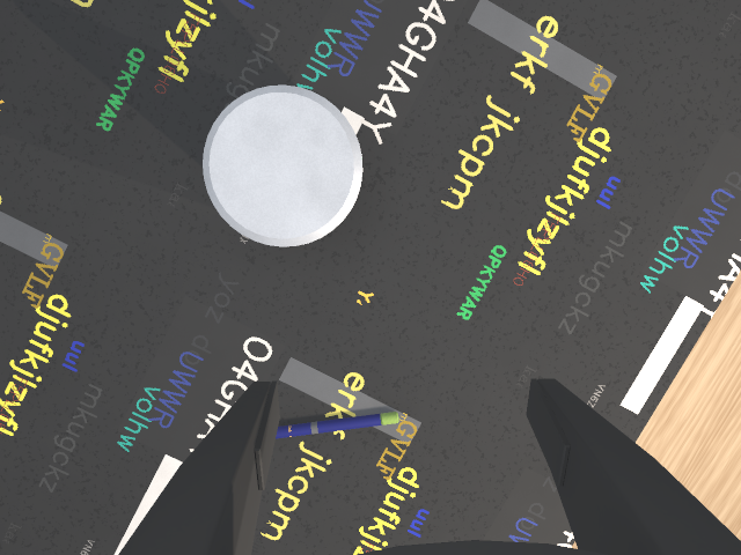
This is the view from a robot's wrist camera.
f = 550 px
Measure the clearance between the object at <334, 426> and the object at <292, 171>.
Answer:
12.8 cm.
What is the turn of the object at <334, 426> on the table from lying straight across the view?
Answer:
7°.
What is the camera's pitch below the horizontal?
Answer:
82°.
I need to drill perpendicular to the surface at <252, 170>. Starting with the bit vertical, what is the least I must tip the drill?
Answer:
0°.
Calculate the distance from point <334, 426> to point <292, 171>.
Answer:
19.4 cm.
